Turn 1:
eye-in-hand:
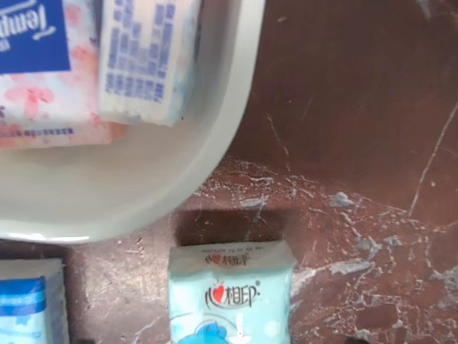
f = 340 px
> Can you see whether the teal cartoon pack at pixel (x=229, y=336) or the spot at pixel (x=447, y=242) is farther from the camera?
The farther one is the spot at pixel (x=447, y=242).
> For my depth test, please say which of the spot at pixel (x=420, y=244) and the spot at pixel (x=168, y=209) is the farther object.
That would be the spot at pixel (x=420, y=244).
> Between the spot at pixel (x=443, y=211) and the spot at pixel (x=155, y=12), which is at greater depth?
I think the spot at pixel (x=443, y=211).
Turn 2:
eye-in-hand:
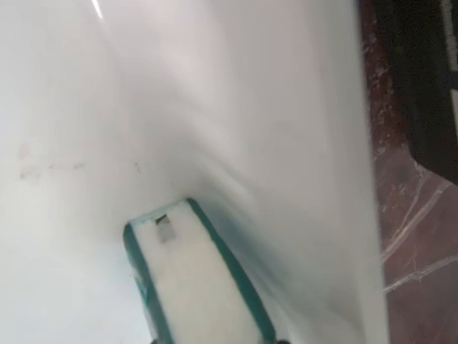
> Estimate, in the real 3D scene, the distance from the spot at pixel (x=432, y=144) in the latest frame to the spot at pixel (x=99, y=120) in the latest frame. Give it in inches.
Around 4.7in, point to point.
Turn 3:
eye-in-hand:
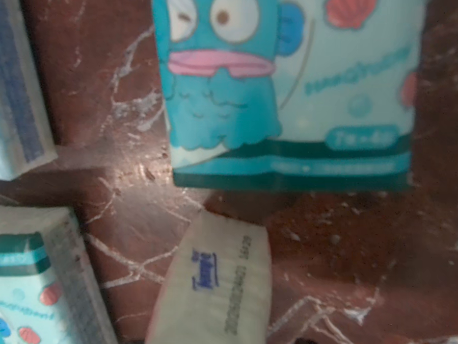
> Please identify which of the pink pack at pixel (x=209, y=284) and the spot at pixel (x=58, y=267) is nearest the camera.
The pink pack at pixel (x=209, y=284), I think.
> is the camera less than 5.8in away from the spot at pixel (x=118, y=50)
yes
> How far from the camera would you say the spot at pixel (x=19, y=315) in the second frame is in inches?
I'd say 3.9in.
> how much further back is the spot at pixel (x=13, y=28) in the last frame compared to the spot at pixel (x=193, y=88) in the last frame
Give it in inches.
Looks like 1.0in.
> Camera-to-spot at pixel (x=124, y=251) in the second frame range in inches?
The depth is 4.2in.
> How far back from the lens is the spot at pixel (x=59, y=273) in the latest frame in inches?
Approximately 4.6in.
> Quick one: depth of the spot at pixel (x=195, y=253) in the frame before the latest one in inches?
I'd estimate 3.5in.
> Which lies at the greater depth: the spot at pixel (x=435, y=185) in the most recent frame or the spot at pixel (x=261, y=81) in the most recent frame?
The spot at pixel (x=435, y=185) in the most recent frame sits farther back.
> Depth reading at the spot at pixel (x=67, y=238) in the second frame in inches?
I'd estimate 3.8in.
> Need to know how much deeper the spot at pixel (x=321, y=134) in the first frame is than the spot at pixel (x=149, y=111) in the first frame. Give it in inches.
Around 2.4in deeper.
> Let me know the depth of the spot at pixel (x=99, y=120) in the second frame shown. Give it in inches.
The spot at pixel (x=99, y=120) in the second frame shown sits about 3.4in away.
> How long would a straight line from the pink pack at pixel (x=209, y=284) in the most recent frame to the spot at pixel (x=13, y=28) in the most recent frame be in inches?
Close to 3.5in.
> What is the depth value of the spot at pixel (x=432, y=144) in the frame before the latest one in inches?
5.2in or so.
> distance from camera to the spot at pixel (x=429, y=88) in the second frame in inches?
Estimated at 4.4in.
